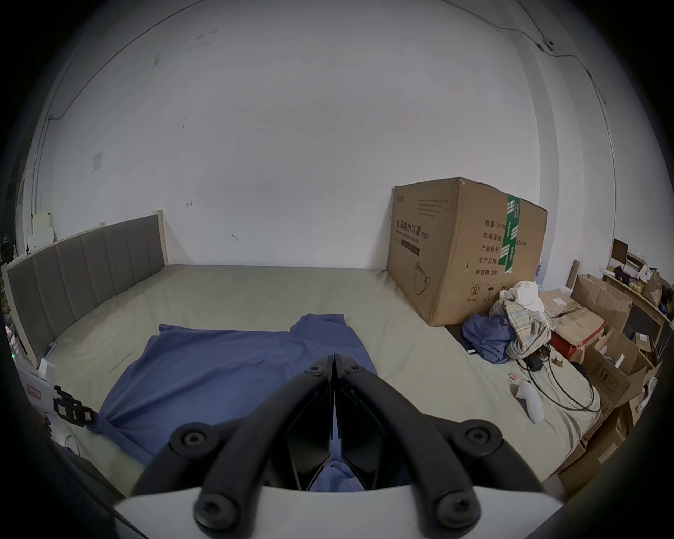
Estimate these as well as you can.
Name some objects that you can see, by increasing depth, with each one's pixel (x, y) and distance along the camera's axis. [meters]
dark blue cloth: [490, 337], 0.464 m
large cardboard box: [455, 243], 0.532 m

